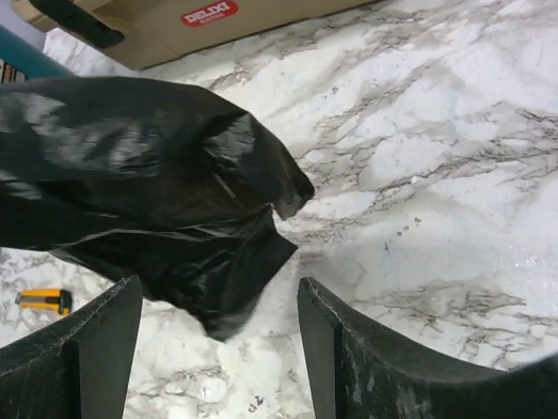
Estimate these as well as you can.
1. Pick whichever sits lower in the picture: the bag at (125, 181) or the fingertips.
the fingertips
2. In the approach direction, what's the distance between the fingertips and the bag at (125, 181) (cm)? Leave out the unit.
6.0
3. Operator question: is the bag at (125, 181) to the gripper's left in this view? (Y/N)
Y
